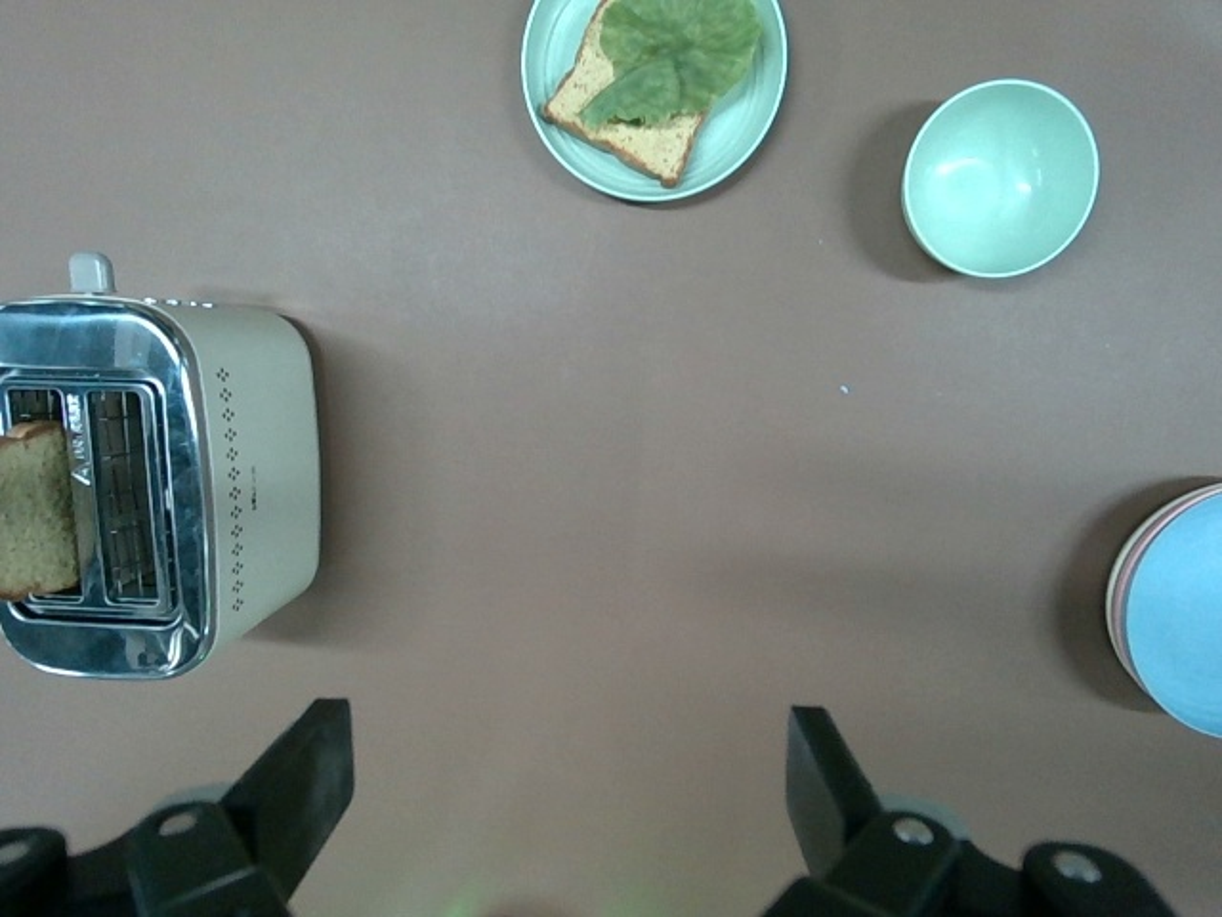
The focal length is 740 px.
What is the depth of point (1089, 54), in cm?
55.3
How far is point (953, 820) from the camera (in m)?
0.656
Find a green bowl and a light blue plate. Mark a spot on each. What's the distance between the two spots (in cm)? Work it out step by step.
Green bowl: pixel (1003, 163), depth ≈ 55.3 cm
Light blue plate: pixel (736, 128), depth ≈ 56.2 cm
Offset in the image plane ≈ 20.2 cm
Depth offset = 56.2 - 55.3 = 0.9 cm
Total distance = sqrt(offset in the image plane^2 + depth offset^2) = sqrt(20.2^2 + 0.9^2) = 20.2 cm
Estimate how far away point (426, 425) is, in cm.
62.6
